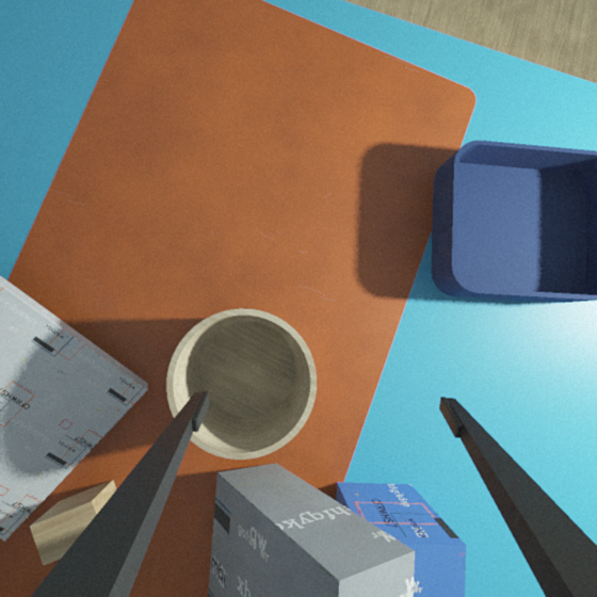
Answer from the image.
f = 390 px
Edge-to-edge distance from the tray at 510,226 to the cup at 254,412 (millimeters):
122mm
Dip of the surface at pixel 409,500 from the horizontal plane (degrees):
90°
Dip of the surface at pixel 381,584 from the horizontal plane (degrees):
29°
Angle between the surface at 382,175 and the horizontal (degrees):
0°
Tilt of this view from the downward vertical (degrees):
6°
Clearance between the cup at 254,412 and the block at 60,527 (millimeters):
85mm
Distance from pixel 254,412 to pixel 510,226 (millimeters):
256mm
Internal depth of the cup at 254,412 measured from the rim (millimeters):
71mm
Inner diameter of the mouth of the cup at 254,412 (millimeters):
80mm
